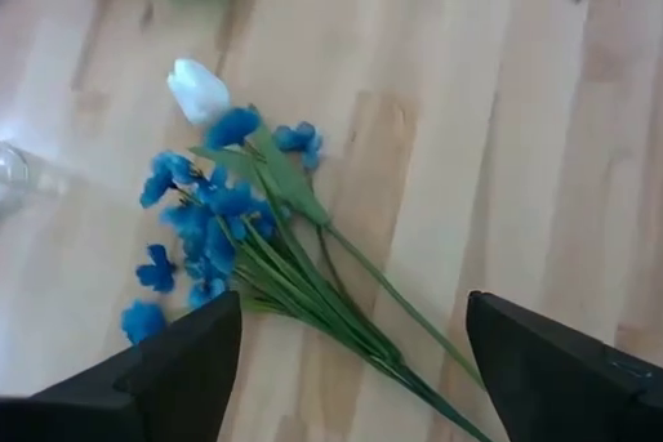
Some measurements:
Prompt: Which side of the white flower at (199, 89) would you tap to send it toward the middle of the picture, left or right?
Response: left

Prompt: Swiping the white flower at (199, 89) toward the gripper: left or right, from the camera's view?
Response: right

